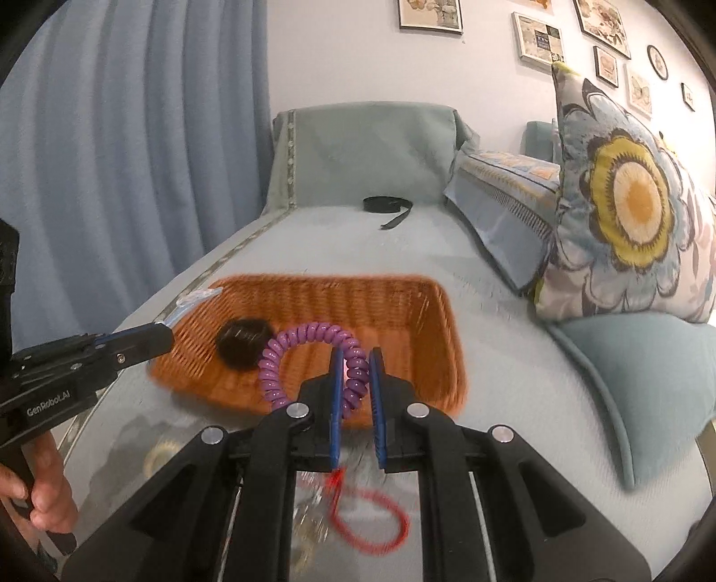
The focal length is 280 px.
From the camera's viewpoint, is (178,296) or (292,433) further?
(178,296)

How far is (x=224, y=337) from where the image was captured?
0.25 meters

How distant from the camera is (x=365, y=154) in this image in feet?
3.29

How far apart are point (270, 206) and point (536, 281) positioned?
1021 millimetres

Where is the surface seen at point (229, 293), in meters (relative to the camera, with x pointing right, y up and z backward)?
(-0.170, -0.003, -0.342)

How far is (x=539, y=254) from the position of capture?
1.252ft

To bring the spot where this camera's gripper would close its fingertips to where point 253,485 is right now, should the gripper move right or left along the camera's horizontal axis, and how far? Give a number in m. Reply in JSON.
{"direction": "left", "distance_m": 0.025}

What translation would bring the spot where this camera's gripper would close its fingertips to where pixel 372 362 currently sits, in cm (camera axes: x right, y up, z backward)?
(0.5, 0.8, 2.0)

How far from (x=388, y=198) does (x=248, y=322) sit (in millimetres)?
829

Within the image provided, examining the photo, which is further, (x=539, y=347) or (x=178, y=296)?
(x=178, y=296)

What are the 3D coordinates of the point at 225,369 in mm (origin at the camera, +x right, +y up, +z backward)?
(-144, -86, -271)

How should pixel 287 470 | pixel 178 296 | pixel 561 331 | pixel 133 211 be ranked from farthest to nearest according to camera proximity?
pixel 133 211, pixel 178 296, pixel 561 331, pixel 287 470

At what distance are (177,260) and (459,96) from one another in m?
1.31

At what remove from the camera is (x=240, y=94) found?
831 mm

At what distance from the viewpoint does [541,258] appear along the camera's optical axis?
14.80 inches

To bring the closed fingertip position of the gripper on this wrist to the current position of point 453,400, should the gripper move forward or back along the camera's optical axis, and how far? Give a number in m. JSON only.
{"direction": "forward", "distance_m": 0.040}

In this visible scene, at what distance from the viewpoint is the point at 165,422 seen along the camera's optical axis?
21.3cm

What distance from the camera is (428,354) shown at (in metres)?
0.25

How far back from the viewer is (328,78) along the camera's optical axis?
3.260 ft

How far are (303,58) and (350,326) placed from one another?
132.2 cm

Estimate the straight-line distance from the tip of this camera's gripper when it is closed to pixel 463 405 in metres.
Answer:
0.09

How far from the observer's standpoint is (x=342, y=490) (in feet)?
0.55

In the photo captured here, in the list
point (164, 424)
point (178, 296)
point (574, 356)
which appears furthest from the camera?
point (178, 296)

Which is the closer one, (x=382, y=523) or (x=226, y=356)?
(x=382, y=523)

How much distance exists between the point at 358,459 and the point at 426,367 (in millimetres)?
105

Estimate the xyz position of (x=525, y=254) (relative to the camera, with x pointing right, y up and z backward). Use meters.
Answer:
(0.301, 0.066, -0.423)

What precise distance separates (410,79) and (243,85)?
728 mm
